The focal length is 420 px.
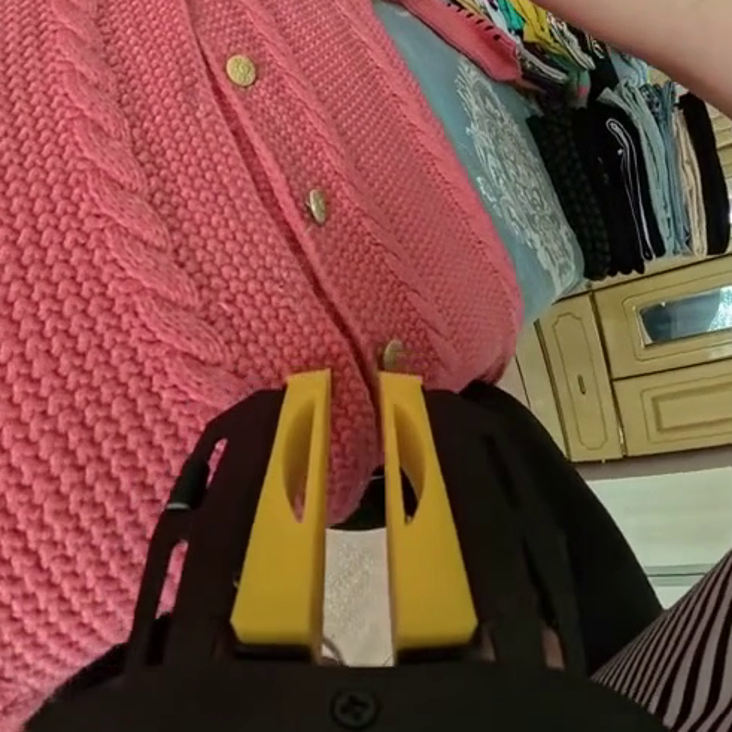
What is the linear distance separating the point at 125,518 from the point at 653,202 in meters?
0.916

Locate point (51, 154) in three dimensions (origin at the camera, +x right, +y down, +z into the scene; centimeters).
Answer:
(-11.8, -8.3, 12.1)

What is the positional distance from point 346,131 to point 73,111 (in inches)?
6.31

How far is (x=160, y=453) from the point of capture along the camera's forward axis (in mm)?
131

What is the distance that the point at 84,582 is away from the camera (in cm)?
10.2

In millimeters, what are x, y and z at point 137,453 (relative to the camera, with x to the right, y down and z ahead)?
(-76, 28, 125)

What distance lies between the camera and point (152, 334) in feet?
0.459

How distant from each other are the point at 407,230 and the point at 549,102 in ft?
2.265

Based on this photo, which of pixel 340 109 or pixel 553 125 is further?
pixel 553 125

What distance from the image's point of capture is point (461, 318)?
297 mm

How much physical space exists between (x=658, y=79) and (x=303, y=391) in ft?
3.094

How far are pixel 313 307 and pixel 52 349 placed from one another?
0.112m

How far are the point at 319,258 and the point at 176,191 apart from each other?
7.7 centimetres

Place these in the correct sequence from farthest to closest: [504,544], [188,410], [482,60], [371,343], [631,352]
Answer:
[631,352] > [482,60] > [371,343] > [188,410] > [504,544]

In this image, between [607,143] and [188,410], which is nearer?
[188,410]

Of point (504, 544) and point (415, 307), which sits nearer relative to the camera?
point (504, 544)

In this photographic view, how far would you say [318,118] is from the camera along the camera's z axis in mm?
223

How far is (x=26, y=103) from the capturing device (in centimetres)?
11.2

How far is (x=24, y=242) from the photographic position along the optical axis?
0.111 metres

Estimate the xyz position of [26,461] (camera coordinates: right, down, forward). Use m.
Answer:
(-0.102, 0.027, 0.099)

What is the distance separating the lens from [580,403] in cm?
159.3

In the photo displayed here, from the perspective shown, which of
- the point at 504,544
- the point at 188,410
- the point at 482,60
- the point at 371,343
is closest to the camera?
the point at 504,544

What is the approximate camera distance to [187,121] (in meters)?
0.166
